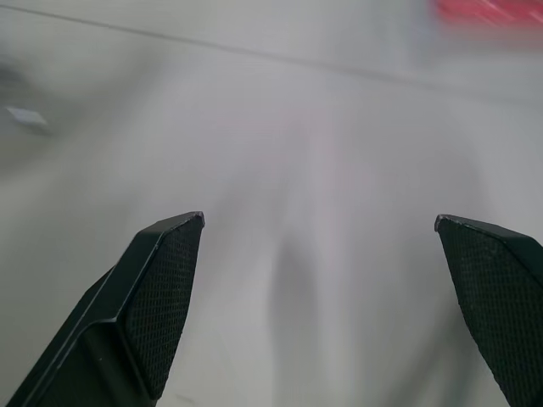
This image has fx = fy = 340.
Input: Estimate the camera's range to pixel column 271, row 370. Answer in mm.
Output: ~137 millimetres
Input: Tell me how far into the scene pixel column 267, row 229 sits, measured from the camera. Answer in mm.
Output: ~172 millimetres
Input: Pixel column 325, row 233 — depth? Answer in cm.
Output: ~17.3 centimetres
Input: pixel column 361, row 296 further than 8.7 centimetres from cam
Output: yep
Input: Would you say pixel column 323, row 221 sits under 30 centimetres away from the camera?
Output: yep
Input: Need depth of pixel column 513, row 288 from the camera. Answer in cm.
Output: ~6.8 centimetres
